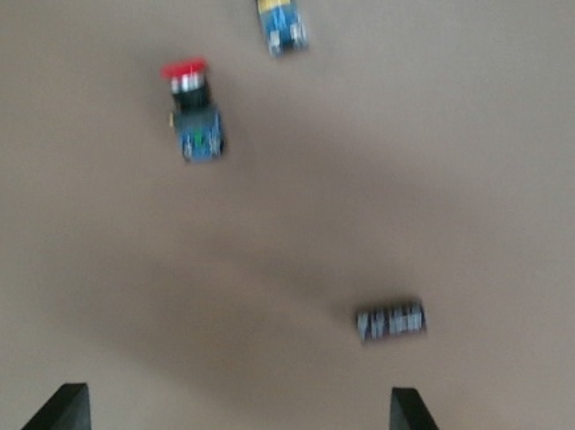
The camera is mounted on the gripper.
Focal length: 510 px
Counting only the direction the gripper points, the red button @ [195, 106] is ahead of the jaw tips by 27 cm.
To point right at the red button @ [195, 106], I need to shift 5 cm to the left and 12 cm up.
